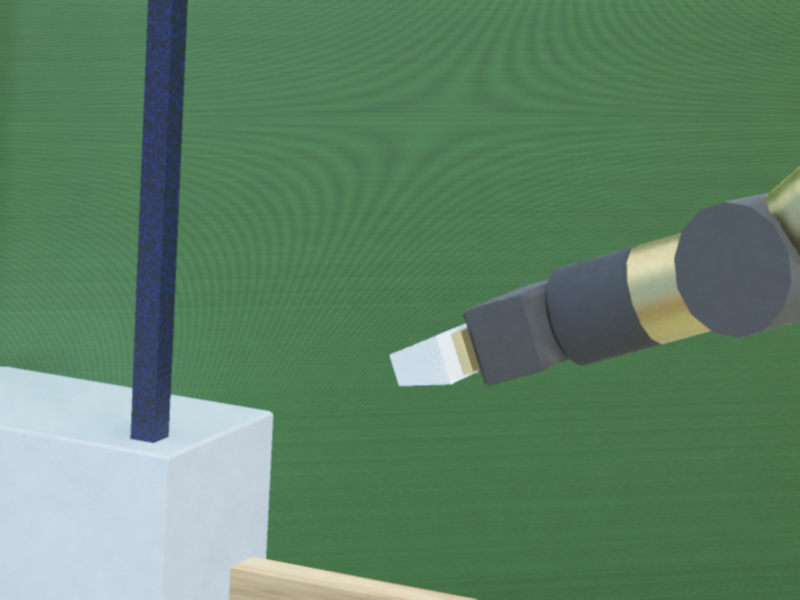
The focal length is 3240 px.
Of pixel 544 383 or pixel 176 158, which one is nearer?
pixel 176 158

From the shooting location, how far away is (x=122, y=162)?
4526 mm

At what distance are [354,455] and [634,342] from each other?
3.041 m

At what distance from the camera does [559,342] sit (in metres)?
1.725

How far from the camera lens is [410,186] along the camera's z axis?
4.683 metres

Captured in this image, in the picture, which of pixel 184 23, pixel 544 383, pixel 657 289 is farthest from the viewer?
pixel 544 383

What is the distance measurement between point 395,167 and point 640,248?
9.715 ft

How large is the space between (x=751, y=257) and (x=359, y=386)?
307.9 centimetres

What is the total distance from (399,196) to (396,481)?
42.7 cm

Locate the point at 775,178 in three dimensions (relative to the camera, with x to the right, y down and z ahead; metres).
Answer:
(0.565, -0.183, 4.885)

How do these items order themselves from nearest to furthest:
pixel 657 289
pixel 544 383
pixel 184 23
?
pixel 657 289 < pixel 184 23 < pixel 544 383

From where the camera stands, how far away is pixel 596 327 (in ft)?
5.624

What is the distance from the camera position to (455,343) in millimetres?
1728

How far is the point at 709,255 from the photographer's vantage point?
1.672 meters

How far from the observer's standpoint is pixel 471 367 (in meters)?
1.726

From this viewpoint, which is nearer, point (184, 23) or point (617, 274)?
point (617, 274)

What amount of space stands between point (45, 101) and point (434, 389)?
73.7cm

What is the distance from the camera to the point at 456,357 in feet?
5.667

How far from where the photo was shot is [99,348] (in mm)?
4573

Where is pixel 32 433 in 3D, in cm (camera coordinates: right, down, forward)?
(-47.5, 17.2, 419.0)

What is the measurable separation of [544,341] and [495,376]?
0.033m

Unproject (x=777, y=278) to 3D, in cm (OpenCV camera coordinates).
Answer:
(19.2, -1.1, 164.9)
